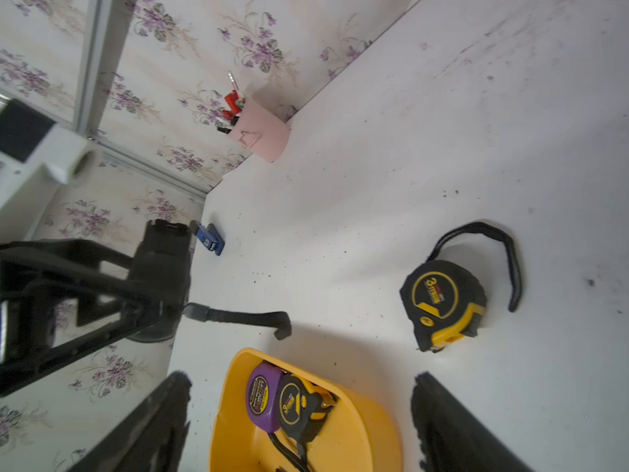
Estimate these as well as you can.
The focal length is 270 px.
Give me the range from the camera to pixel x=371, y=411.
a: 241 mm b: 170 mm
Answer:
a
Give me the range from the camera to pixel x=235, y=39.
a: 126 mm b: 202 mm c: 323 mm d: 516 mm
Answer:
d
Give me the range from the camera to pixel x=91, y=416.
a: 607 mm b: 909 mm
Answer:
a
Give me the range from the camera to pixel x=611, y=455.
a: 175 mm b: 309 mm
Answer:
a
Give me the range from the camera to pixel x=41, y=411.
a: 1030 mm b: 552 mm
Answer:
b
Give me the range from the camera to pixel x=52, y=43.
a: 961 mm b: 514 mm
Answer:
b
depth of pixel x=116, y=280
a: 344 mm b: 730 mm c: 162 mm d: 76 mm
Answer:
c
